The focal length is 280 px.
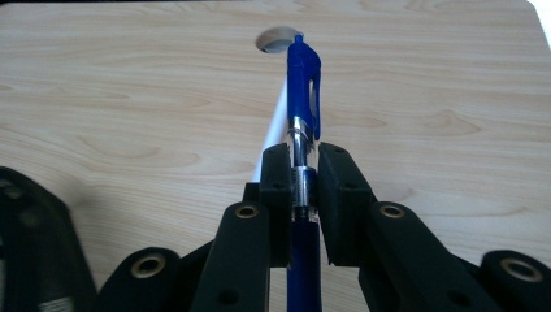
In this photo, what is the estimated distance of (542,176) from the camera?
18.5 cm

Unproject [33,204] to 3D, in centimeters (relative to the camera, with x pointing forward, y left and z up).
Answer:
(16.9, 14.6, -3.0)

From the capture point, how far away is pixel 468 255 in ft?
0.55

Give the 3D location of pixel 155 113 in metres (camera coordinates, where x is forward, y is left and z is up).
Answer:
(0.281, 0.119, 0.042)

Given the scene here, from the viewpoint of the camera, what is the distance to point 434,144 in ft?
0.69

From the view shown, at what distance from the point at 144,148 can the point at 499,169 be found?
280 mm

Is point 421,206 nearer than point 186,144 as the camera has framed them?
Yes

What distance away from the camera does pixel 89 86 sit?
326 millimetres

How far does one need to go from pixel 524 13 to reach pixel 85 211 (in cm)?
44.1

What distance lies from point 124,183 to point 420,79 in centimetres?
27.2

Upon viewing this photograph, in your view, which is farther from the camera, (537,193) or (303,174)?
(537,193)

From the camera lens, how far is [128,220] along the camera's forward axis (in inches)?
8.55

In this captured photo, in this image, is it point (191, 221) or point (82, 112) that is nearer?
point (191, 221)

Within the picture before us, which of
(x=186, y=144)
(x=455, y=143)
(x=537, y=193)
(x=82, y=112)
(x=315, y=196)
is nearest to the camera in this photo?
(x=315, y=196)

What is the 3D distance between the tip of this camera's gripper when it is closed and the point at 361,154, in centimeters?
11.9

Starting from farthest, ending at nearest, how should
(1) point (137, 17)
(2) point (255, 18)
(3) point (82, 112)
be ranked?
1. (1) point (137, 17)
2. (2) point (255, 18)
3. (3) point (82, 112)

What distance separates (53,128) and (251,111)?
0.701ft

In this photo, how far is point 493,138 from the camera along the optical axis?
0.21m

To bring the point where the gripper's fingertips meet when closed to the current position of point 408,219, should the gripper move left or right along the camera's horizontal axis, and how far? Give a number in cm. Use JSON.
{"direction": "right", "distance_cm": 2.4}

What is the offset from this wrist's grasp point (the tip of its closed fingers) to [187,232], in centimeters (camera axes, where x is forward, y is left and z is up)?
(9.1, 7.2, -4.9)

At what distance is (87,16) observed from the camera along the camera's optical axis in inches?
17.03

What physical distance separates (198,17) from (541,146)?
1.256ft

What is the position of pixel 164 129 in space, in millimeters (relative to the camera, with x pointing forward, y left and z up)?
(266, 104, 25)

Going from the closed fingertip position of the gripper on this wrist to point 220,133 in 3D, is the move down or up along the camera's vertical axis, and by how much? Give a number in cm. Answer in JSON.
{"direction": "up", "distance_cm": 2.6}

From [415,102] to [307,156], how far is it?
177 mm

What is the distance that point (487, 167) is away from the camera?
0.20 metres

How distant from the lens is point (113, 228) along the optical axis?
21.5cm
